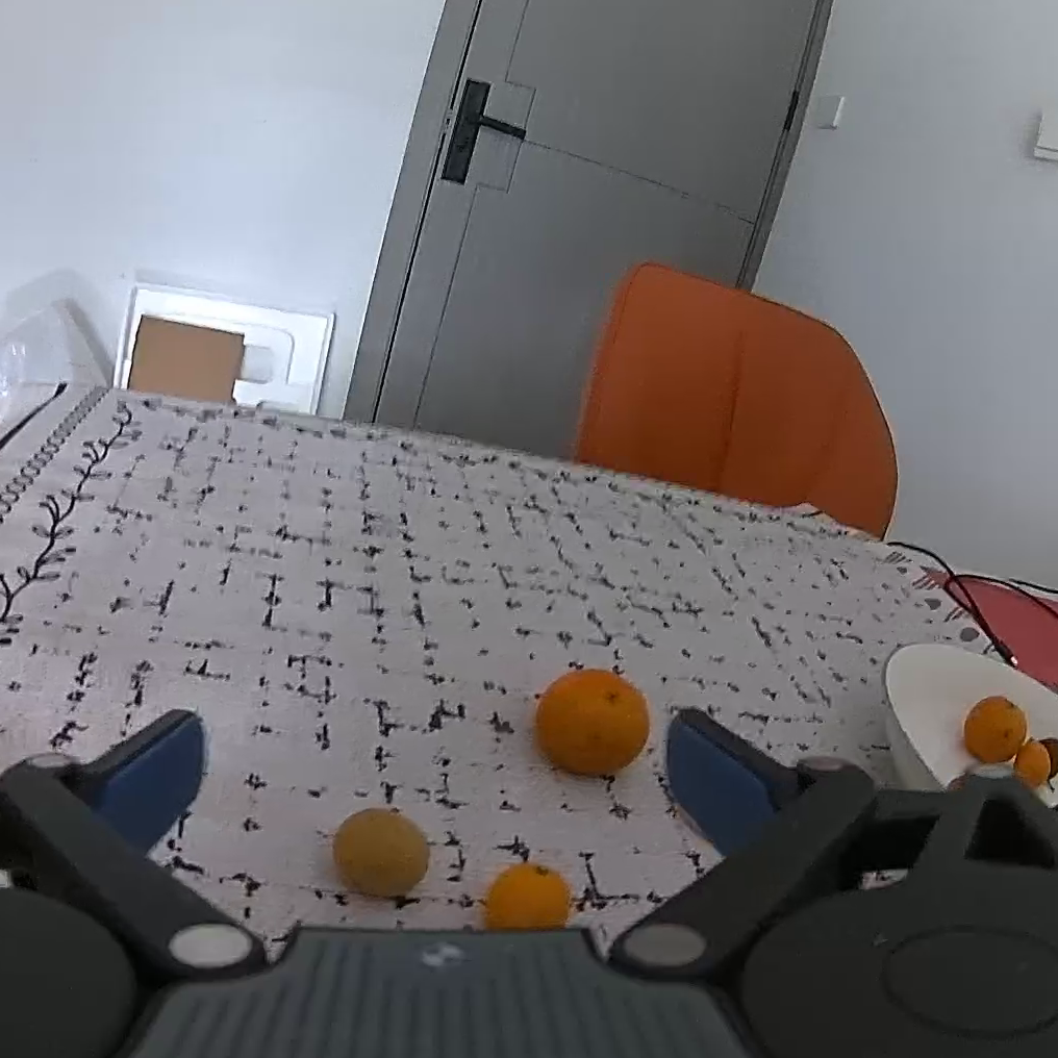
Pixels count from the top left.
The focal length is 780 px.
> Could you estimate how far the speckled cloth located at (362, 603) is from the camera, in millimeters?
340 millimeters
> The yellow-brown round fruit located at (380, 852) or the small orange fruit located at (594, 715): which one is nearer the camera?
the yellow-brown round fruit
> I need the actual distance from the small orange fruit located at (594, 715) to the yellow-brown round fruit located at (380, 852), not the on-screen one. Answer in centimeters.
9.9 centimeters
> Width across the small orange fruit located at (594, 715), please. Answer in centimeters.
4.2 centimeters
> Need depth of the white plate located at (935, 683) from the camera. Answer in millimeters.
357 millimeters
